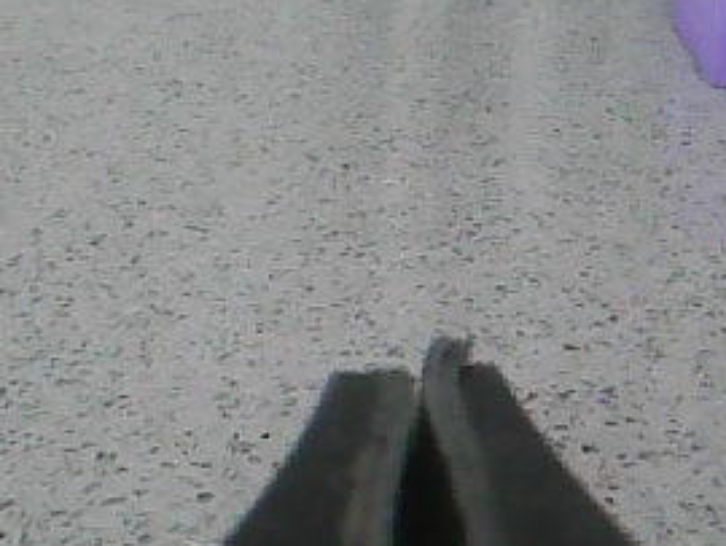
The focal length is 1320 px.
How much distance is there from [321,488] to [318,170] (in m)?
0.262

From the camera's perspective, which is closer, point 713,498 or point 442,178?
point 713,498

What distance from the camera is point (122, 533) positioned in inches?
9.09

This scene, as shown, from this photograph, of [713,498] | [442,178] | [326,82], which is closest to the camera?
[713,498]

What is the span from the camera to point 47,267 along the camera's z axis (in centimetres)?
30.9

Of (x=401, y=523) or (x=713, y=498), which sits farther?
(x=713, y=498)

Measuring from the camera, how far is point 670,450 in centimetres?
24.9

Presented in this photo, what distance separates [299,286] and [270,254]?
0.016 meters

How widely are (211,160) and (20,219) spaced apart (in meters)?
0.055

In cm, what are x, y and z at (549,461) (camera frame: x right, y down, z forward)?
(1.4, 1.4, 10.1)

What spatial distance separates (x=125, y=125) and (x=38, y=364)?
124mm

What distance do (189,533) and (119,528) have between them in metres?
0.012

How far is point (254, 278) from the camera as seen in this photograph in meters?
0.304

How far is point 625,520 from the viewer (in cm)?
23.3

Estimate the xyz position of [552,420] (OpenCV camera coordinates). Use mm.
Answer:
(37, 28, 258)

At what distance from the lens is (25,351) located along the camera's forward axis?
279mm

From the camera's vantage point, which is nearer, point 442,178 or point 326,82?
point 442,178

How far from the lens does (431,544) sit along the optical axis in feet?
0.346

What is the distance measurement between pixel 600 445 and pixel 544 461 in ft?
0.505

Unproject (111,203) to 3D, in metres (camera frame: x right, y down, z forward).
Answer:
(-0.064, -0.018, 0.338)

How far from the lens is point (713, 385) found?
267 mm

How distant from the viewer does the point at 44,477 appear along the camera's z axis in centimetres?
24.4

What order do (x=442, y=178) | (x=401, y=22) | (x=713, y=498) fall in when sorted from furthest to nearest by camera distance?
1. (x=401, y=22)
2. (x=442, y=178)
3. (x=713, y=498)
